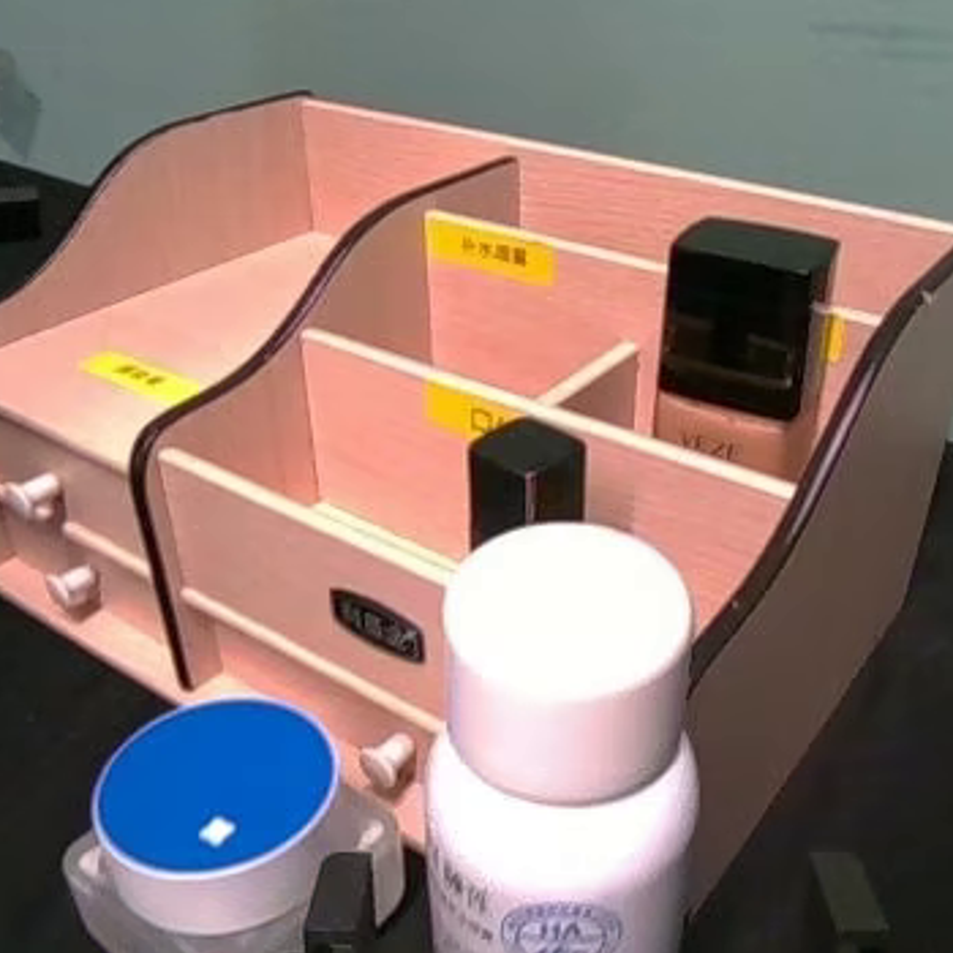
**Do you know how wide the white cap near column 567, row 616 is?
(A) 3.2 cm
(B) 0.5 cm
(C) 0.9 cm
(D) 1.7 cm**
(A)

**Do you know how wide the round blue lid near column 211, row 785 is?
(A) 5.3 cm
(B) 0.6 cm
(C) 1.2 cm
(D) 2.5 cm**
(A)

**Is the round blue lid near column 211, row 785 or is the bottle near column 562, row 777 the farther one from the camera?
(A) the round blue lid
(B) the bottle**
(A)

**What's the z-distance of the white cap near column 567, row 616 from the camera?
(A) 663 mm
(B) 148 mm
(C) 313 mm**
(B)

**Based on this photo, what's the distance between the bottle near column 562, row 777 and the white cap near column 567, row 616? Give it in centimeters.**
2.2 cm

